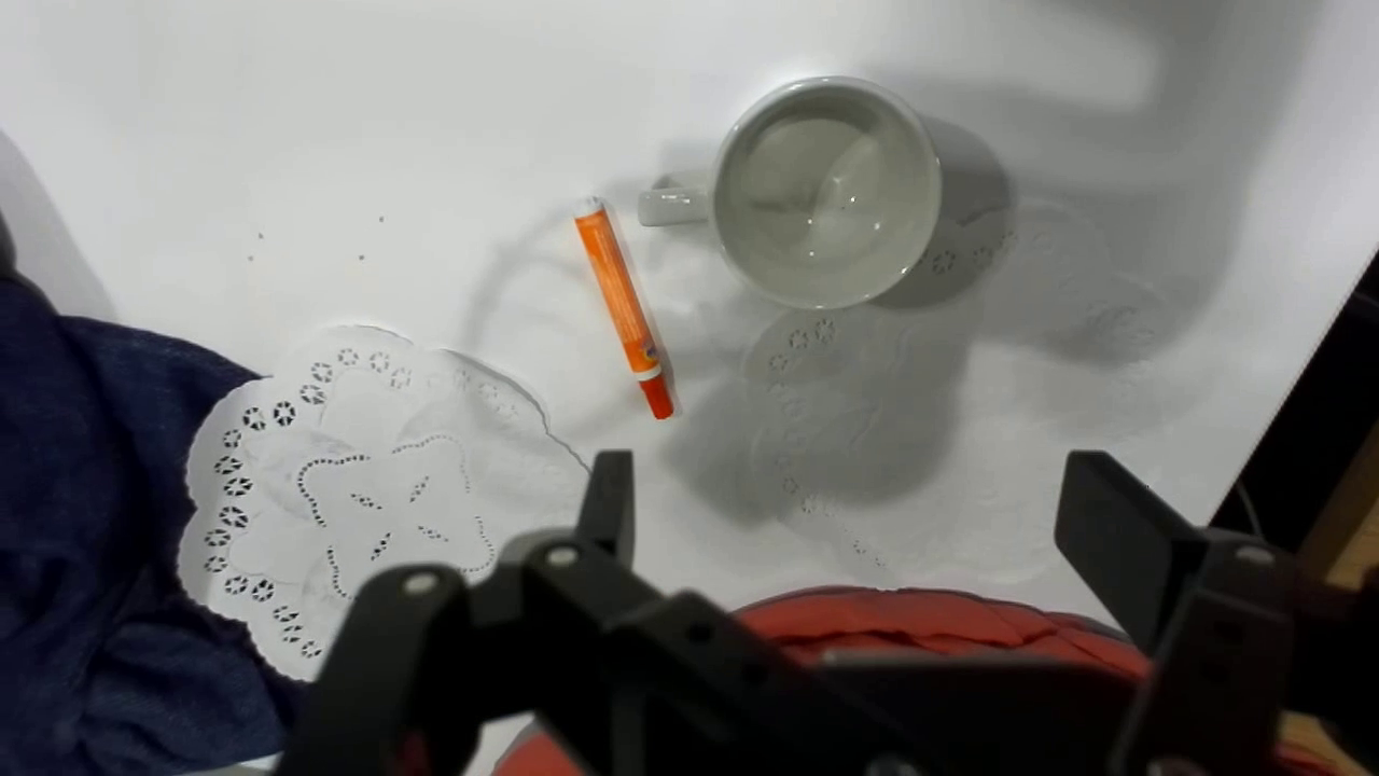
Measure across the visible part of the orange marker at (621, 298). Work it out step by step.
Real size: about 13.4 cm
Edges: (583, 198), (667, 418)
Size in the image = sqrt((667 - 583)^2 + (418 - 198)^2) = 235 px
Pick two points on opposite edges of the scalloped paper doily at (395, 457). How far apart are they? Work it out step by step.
Real size: about 23.1 cm
Edges: (184, 585), (518, 384)
Size in the image = sqrt((518 - 184)^2 + (585 - 384)^2) = 390 px
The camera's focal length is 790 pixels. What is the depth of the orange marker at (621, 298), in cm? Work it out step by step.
Distance = focal length * real size / size in the image = 790 * 13.4 / 235 = 45.0 cm
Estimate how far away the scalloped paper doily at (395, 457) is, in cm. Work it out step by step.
Distance = focal length * real size / size in the image = 790 * 23.1 / 390 = 46.8 cm
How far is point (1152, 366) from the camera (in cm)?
45.1
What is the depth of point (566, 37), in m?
0.381
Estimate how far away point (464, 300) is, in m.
0.442
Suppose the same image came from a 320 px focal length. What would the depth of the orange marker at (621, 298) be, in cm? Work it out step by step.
Distance = focal length * real size / size in the image = 320 * 13.4 / 235 = 18.2 cm
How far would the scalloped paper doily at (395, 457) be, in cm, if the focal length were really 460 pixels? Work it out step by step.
Distance = focal length * real size / size in the image = 460 * 23.1 / 390 = 27.2 cm
